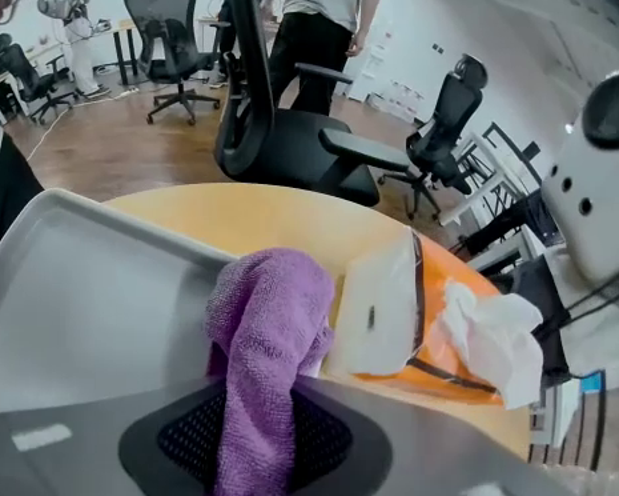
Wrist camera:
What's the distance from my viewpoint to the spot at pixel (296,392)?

Somewhere near 7.5 centimeters.

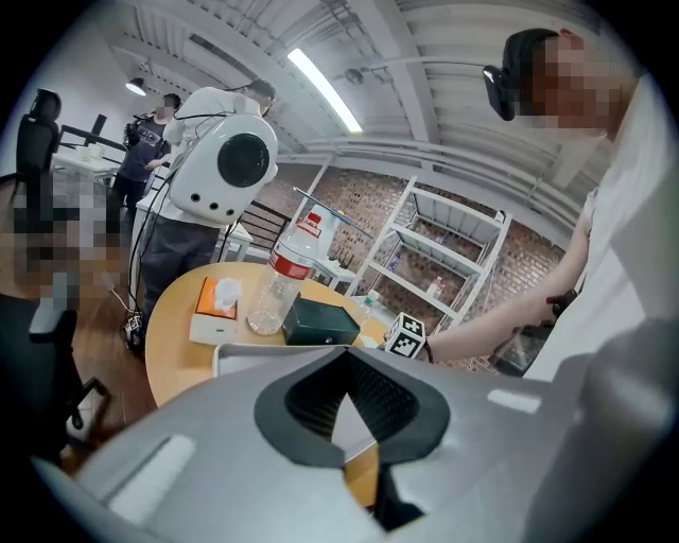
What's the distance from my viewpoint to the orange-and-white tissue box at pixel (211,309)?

Somewhere near 25.1 centimeters.

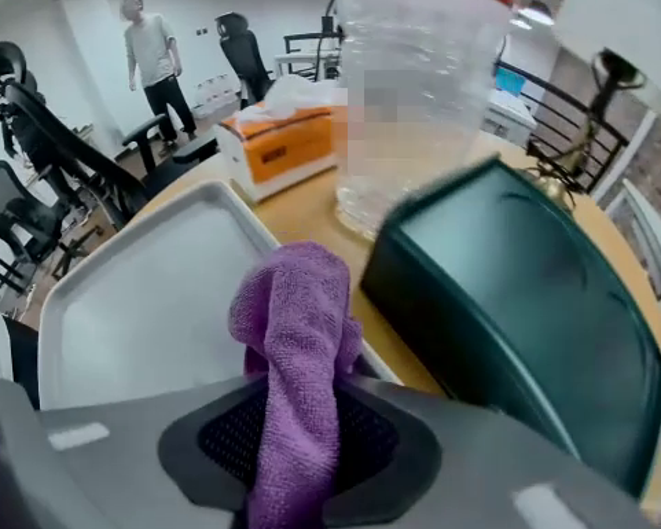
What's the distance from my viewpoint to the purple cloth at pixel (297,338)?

Somewhere near 8.8 centimeters.

